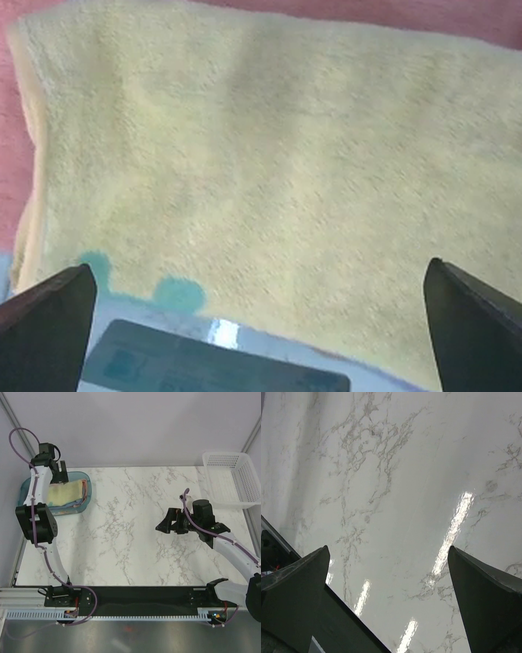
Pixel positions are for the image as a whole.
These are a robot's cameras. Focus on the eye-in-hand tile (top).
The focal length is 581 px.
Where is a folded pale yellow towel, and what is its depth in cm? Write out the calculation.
Pixel: (359, 186)
Opposite edges: (303, 342), (376, 26)
Apparent size = √((376 − 303)² + (342 − 26)²) = 324 px
True size ≈ 12.8 cm
Distance from the camera = focal length × true size / apparent size = 581 × 12.8 / 324 = 23.0 cm
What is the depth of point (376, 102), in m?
0.203
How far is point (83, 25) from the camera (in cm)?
21.7
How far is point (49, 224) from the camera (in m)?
0.226
